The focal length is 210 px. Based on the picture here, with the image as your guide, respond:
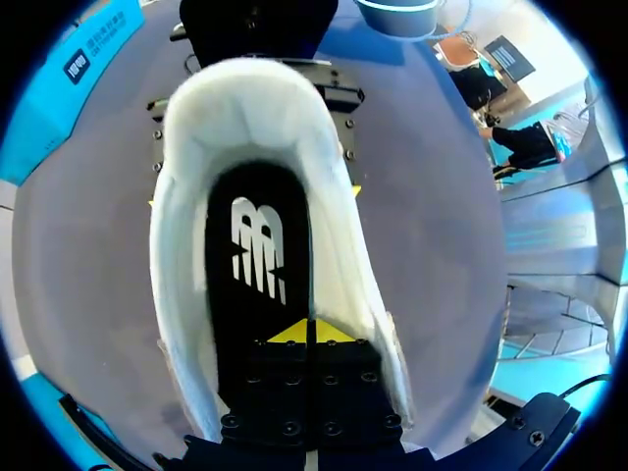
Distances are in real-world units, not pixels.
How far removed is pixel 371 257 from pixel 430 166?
0.13 metres

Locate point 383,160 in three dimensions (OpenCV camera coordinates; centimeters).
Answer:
(6.7, -7.5, 17.9)

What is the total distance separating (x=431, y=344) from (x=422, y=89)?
0.33 m

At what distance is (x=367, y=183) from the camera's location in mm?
173

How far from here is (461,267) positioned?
7.51 inches

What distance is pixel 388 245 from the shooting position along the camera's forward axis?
172mm

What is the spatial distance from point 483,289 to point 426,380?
137mm

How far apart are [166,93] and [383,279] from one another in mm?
293

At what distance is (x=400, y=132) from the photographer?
0.19 m

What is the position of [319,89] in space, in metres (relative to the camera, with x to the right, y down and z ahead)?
(0.004, -0.081, 0.091)

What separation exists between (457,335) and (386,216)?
17.4cm

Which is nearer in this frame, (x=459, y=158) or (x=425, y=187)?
(x=425, y=187)

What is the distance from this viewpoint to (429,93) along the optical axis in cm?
21.2

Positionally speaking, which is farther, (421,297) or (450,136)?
(450,136)

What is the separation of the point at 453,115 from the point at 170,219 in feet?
1.18

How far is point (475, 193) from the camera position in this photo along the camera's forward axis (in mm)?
208

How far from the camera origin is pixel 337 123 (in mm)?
107

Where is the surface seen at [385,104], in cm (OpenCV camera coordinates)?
(8.2, -15.4, 18.9)

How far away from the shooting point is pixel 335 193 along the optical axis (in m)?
0.08

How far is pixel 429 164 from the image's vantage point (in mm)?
192

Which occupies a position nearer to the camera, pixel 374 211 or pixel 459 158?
pixel 374 211
